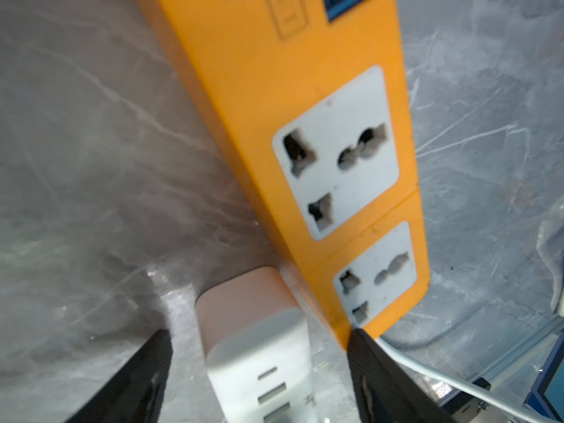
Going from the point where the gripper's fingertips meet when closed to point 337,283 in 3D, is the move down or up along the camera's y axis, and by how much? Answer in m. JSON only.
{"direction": "up", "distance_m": 0.026}

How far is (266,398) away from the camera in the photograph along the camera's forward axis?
0.324 ft

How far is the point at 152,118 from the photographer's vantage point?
68 millimetres

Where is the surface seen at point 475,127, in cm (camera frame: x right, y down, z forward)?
(10.6, -4.3, 14.1)

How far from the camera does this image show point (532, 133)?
6.67 inches

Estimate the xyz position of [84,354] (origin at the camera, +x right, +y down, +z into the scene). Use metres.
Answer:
(-0.075, 0.051, 0.083)

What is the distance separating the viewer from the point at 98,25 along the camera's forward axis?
0.056 metres

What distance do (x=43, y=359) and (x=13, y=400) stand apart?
0.019m

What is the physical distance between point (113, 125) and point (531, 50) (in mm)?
205

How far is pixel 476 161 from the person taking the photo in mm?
153

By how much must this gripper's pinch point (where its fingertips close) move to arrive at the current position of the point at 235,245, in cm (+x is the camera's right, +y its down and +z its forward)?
(-1.1, -3.6, 0.1)

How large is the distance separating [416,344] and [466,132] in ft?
0.525

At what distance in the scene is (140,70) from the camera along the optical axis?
63 mm

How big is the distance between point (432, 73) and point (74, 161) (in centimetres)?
14.4

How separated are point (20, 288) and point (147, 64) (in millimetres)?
75

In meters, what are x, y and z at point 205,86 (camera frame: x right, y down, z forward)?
(-0.016, -0.023, 0.046)

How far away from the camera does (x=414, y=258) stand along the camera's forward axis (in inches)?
3.95

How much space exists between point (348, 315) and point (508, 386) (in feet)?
1.612

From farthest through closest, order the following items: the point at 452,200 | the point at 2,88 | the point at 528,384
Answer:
the point at 528,384 > the point at 452,200 > the point at 2,88

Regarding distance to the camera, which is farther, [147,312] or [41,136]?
[147,312]

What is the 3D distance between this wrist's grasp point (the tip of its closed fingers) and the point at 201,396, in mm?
54

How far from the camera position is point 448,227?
0.165m

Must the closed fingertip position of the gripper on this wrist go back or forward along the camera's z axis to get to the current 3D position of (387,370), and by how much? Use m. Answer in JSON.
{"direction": "back", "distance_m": 0.017}

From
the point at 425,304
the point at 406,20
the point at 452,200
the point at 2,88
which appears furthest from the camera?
the point at 425,304

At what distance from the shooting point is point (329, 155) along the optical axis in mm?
64

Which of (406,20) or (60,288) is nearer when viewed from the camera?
(60,288)

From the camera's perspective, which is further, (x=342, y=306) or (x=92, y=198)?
(x=342, y=306)
